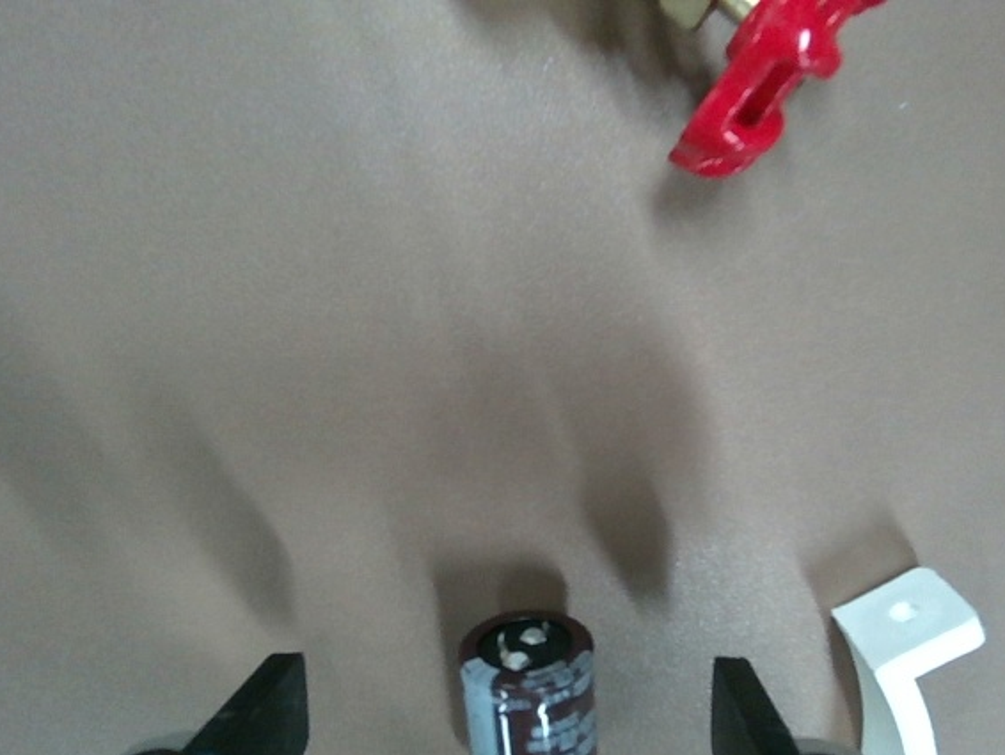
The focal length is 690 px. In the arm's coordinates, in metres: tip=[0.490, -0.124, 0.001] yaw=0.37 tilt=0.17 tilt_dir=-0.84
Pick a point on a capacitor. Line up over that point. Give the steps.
Capacitor: pixel (530, 658)
Where the gripper would land: (509, 694)
Error right in the picture ≈ 0.005 m
Error up in the picture ≈ 0.018 m
Picture right, in the arm's axes = (cos(yaw), sin(yaw)) = (cos(0.37), sin(0.37)) = (0.932, 0.362)
Picture up, in the arm's axes = (-sin(yaw), cos(yaw)) = (-0.362, 0.932)
Move = error right · picture right + error up · picture up = 0.005 · (0.932, 0.362) + 0.018 · (-0.362, 0.932) = (-0.002, 0.019) m
Target = tip + move = (0.490, -0.124) + (-0.002, 0.019) = (0.488, -0.105) m
Length of the move = √((-0.002)² + 0.019²) = 0.019 m
Lined up before the move (within 0.02 m)? 0.019 < 0.02, so yes
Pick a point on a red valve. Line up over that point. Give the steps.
Red valve: pixel (785, 39)
Where the gripper would land: (509, 694)
Error right in the picture ≈ 0.044 m
Error up in the picture ≈ 0.130 m
Picture right, in the arm's axes = (cos(yaw), sin(yaw)) = (cos(0.37), sin(0.37)) = (0.932, 0.362)
Picture up, in the arm's axes = (-sin(yaw), cos(yaw)) = (-0.362, 0.932)
Move = error right · picture right + error up · picture up = 0.044 · (0.932, 0.362) + 0.130 · (-0.362, 0.932) = (-0.006, 0.137) m
Target = tip + move = (0.490, -0.124) + (-0.006, 0.137) = (0.484, 0.013) m
Length of the move = √((-0.006)² + 0.137²) = 0.137 m
Lined up before the move (within 0.02 m)? 0.137 ≥ 0.02, so no
